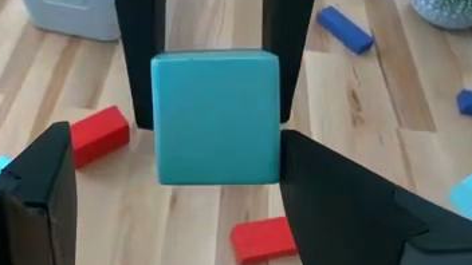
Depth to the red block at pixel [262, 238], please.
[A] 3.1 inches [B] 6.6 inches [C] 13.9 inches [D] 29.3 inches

C

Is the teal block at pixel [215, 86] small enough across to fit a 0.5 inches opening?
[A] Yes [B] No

B

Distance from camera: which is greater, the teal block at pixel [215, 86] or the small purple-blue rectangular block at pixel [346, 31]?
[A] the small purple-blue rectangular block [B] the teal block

A

